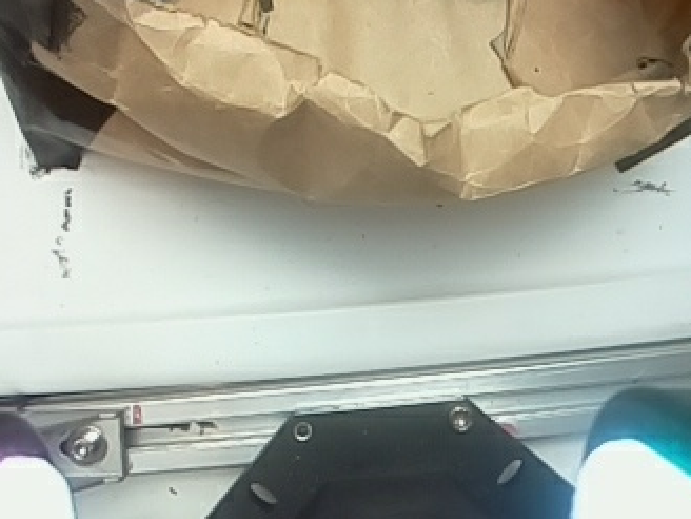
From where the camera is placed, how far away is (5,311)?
277mm

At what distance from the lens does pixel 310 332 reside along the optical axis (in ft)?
0.928

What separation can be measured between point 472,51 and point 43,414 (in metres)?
0.229

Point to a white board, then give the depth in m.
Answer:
(354, 283), 0.284 m

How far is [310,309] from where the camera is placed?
0.928 ft

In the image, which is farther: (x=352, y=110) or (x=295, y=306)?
(x=295, y=306)

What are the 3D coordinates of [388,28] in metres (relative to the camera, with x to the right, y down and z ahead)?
(0.018, -0.094, 0.281)

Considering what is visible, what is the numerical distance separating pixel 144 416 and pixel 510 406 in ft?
0.486

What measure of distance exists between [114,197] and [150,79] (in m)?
0.113

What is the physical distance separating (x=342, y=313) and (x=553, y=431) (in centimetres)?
9.8

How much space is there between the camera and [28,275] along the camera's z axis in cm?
27.7

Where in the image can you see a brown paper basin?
(354, 127)

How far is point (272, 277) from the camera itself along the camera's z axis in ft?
0.925

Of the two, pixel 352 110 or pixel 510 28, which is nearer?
pixel 352 110

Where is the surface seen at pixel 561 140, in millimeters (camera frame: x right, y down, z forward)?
(60, -33, 193)

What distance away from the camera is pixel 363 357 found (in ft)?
0.932

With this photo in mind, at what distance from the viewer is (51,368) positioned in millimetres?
278

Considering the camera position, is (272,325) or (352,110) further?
(272,325)

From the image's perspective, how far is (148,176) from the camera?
0.279 m
